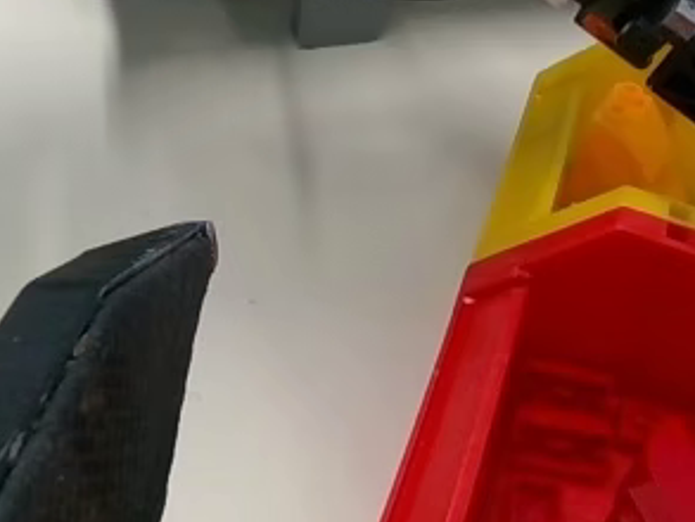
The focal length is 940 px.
In camera coordinates, the spot at (x=598, y=482) has a depth of 274 millimeters.
In camera coordinates, the spot at (x=134, y=395) has a depth of 81 millimeters.
The spot at (x=276, y=352) lies at roughly 317 millimeters from the camera.
Along the camera's viewing axis, the spot at (x=288, y=430) is 297 millimeters out.
Along the depth axis, the spot at (x=86, y=93) lies beyond the spot at (x=349, y=309) by 60 millimeters.
The camera sees the spot at (x=245, y=418) at a depth of 299 millimeters.
In the real scene, the spot at (x=288, y=430) and the spot at (x=86, y=93) are separated by 177 millimeters, point to point.
